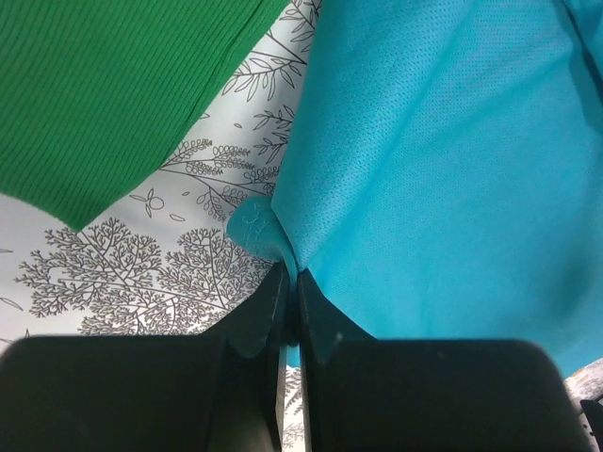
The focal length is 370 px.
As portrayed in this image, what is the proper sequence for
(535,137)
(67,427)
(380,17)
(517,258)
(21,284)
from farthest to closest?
(517,258), (535,137), (21,284), (380,17), (67,427)

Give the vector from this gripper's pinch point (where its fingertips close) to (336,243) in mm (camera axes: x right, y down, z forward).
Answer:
(22, -11, 31)

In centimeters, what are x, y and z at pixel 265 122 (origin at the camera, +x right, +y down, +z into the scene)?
(-1.1, -4.2, 14.6)

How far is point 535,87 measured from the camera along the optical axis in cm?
17.8

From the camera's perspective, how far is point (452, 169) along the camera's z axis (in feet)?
0.619

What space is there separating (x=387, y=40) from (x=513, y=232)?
171 mm

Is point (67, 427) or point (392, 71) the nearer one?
point (67, 427)

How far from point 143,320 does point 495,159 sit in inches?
7.82

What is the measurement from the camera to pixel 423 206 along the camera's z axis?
0.196 metres

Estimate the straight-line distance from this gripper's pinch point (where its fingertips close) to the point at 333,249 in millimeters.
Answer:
38

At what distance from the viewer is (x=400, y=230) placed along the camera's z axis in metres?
0.198

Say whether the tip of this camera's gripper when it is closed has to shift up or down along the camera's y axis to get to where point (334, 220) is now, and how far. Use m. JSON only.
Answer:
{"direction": "up", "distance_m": 0.021}

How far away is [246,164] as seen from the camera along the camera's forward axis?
153mm

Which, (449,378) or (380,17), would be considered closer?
(449,378)

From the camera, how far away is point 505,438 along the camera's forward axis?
0.028m

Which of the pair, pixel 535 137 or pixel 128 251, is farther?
pixel 535 137

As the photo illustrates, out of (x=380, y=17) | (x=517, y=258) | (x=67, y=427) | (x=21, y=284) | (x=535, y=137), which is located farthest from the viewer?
(x=517, y=258)

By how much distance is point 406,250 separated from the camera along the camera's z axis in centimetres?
21.0

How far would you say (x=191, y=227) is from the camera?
0.160 meters

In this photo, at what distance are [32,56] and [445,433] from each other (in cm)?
11.8

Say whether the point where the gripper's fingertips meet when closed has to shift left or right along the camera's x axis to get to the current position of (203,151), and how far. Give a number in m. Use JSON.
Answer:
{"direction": "left", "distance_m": 0.034}

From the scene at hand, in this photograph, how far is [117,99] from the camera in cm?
10.8

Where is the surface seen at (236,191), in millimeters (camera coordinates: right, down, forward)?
(-25, -16, 158)

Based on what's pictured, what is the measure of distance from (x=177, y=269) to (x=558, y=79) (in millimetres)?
206

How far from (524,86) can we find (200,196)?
0.527 ft

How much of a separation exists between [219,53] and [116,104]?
1.35 inches

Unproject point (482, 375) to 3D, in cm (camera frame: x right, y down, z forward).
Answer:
(1.6, 1.2, 3.1)
